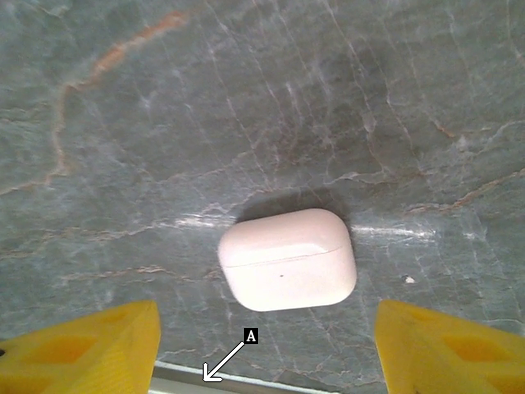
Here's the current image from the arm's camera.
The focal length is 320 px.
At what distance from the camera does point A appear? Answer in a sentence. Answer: The image puts point A at a depth of 0.197 m.
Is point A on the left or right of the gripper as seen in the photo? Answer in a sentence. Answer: To line up with point A, the gripper must shift left.
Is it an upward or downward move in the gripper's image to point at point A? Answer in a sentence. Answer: As shown by the wrist cam, the gripper reaches point A in aim by moving down.
